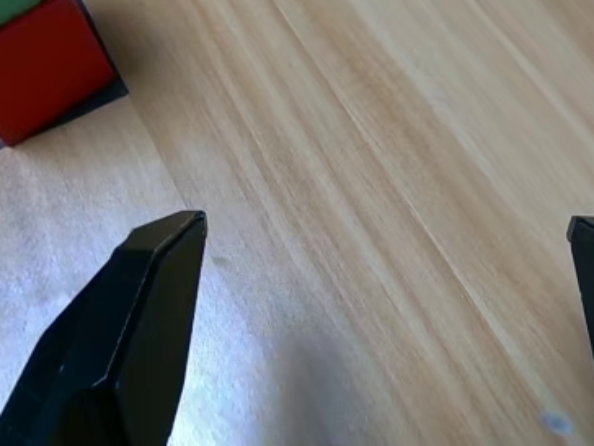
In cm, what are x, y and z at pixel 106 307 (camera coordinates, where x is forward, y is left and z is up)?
(8.6, 2.5, -1.1)

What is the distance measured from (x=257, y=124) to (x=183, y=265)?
0.102 m

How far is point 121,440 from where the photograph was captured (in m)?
0.079

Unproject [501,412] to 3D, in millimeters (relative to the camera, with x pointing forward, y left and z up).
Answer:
(164, -53, -49)

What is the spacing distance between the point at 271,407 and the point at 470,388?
5.2 centimetres

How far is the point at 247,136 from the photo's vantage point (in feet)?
0.652

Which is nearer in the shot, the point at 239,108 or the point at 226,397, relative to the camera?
the point at 226,397

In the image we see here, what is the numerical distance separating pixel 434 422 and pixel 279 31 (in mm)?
131

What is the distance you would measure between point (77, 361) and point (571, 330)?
0.138 meters

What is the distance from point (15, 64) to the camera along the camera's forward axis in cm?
17.8

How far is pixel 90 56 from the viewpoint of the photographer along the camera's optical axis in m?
0.193

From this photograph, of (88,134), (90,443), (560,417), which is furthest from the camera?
(88,134)

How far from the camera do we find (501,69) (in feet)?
0.668

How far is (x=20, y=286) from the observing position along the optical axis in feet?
0.604

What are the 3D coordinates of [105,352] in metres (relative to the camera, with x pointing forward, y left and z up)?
(0.078, 0.023, -0.015)

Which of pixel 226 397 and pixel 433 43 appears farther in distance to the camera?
pixel 433 43

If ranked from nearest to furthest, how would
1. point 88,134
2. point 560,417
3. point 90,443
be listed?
point 90,443, point 560,417, point 88,134

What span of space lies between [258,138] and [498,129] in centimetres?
7.4

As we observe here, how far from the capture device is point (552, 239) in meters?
0.181

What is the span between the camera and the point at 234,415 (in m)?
0.168

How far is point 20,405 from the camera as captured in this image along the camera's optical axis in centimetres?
7.4

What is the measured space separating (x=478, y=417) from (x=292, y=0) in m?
0.144

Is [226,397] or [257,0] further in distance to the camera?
[257,0]
